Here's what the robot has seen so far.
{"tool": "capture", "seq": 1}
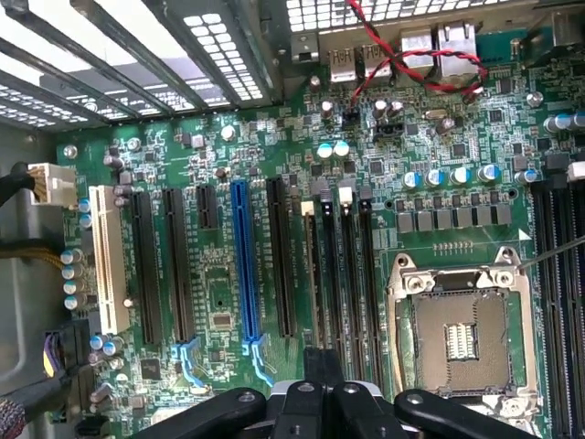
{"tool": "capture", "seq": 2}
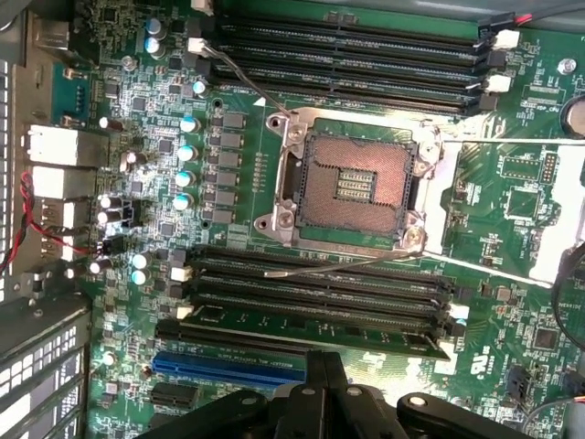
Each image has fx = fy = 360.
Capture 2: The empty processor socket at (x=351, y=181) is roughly 5.8 cm across.
